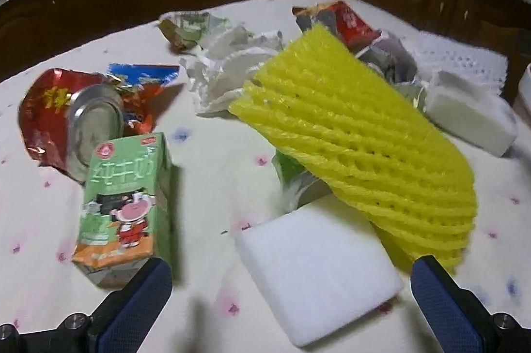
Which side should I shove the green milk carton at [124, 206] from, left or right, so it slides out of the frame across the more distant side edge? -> Left.
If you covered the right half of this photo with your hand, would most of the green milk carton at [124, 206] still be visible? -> Yes.
